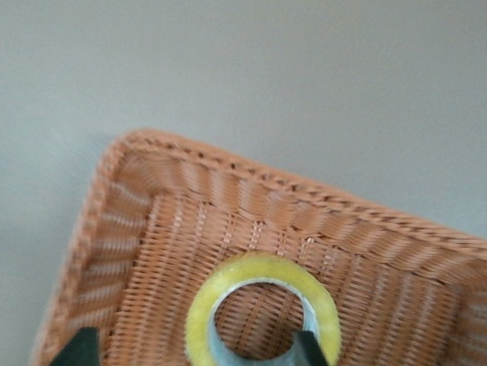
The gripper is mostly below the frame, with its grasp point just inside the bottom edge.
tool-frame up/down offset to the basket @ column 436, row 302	down by 3.2 cm
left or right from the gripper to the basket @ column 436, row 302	right
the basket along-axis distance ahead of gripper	16.2 cm
